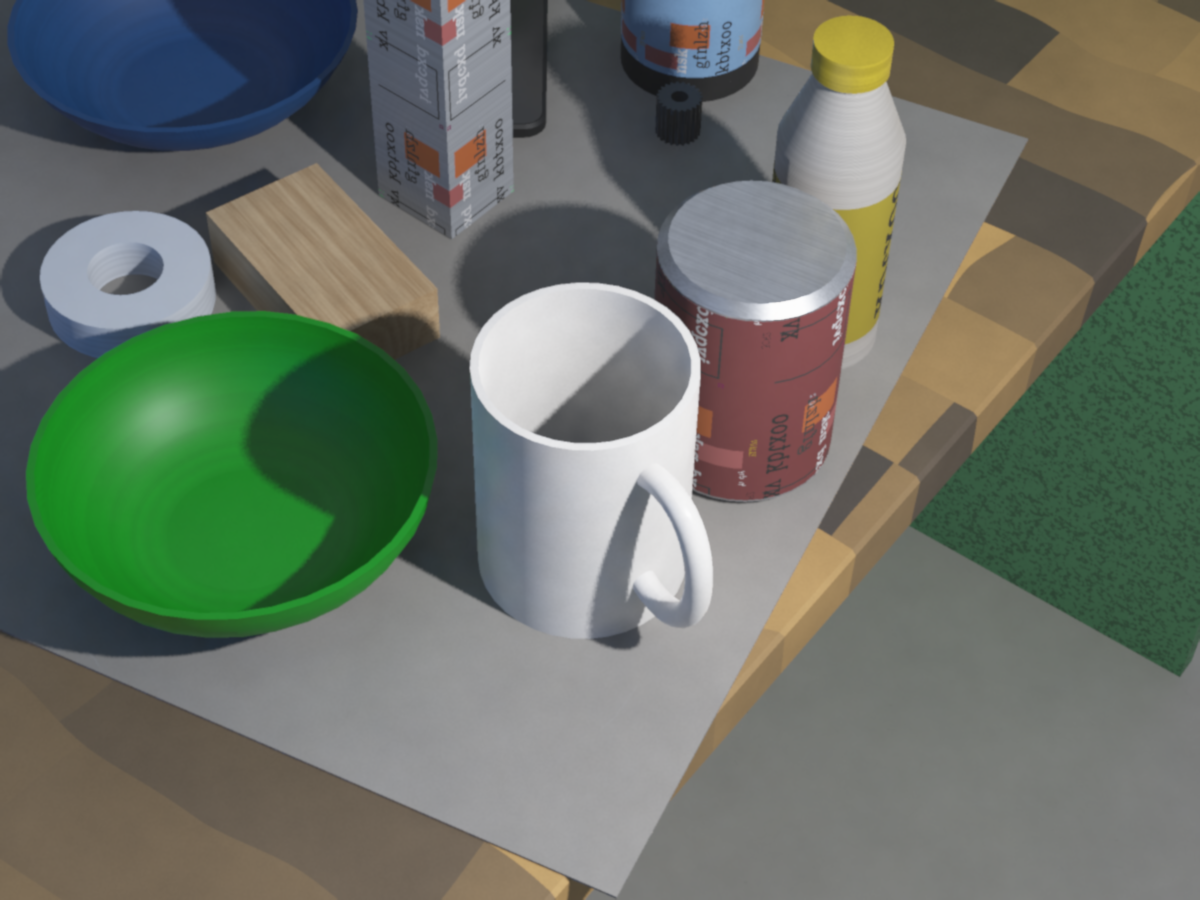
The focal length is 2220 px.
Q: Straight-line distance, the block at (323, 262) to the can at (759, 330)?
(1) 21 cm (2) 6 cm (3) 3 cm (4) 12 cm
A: (1) 21 cm
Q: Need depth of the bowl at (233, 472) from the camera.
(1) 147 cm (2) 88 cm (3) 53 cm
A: (2) 88 cm
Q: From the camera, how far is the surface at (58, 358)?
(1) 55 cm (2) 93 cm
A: (2) 93 cm
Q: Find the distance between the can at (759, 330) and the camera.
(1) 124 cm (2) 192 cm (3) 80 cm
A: (3) 80 cm
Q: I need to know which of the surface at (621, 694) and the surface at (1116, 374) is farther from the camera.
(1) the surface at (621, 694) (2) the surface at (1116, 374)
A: (2) the surface at (1116, 374)
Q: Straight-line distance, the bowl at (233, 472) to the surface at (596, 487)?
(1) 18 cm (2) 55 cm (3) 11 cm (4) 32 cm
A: (1) 18 cm
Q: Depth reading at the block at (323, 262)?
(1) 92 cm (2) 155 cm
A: (1) 92 cm
